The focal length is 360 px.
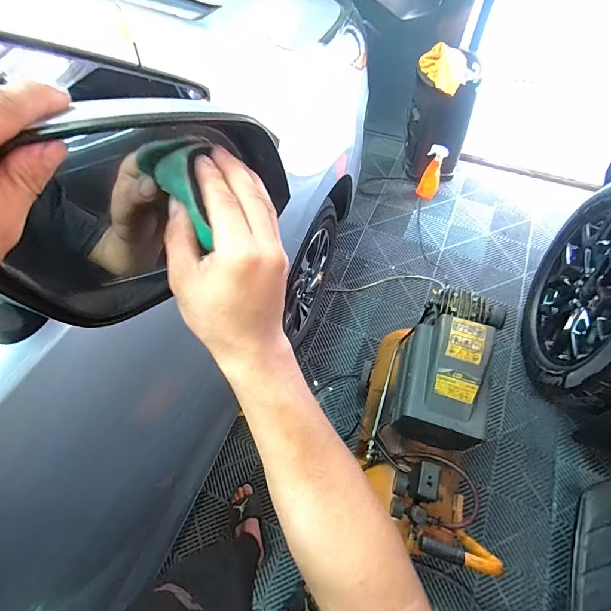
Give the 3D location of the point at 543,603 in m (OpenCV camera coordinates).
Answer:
(0.694, 0.870, 1.047)

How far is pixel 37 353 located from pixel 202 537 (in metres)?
0.705

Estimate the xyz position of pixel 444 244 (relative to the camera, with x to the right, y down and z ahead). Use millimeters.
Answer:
(665, -290, 1715)

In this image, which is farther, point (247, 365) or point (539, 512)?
point (539, 512)

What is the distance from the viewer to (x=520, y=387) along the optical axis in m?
1.356

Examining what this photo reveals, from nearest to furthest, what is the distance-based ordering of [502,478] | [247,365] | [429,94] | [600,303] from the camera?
[247,365], [600,303], [502,478], [429,94]

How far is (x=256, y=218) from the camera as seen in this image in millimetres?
249

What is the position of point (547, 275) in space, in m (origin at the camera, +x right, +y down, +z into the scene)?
(0.939, -0.115, 1.389)

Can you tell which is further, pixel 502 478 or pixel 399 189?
pixel 399 189

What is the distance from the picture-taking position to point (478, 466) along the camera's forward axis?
1.249m

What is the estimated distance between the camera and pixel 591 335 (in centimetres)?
110.3

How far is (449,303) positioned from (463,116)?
1160mm

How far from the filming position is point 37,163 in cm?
20.0

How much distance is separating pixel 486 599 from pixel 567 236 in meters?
1.235

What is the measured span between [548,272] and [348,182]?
2.854ft

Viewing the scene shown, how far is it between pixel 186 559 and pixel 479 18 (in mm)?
2215

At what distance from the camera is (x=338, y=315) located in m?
1.555

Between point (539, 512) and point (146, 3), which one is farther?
point (539, 512)

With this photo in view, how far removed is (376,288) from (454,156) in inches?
31.04

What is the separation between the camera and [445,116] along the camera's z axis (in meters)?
1.595

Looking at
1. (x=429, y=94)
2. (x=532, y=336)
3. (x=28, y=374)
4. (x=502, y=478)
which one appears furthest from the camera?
(x=429, y=94)

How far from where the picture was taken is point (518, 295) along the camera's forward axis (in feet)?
5.099

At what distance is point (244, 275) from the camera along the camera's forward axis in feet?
0.767
